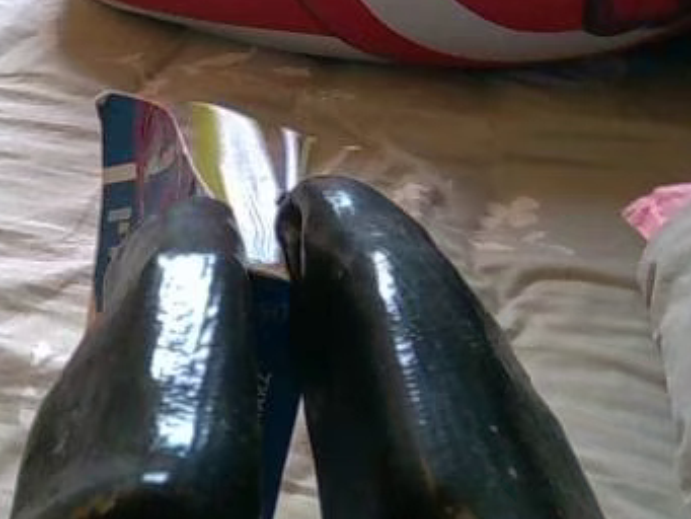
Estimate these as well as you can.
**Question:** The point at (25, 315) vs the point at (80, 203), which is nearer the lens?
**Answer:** point at (25, 315)

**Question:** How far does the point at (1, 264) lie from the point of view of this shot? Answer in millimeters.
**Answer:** 488

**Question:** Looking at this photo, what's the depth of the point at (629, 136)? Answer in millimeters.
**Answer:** 675

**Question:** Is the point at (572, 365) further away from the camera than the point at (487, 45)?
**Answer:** No

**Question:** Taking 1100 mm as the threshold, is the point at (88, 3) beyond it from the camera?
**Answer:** No

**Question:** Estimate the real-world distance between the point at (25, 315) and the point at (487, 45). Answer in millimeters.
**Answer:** 429

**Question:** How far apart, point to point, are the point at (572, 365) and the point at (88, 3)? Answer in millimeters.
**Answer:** 575

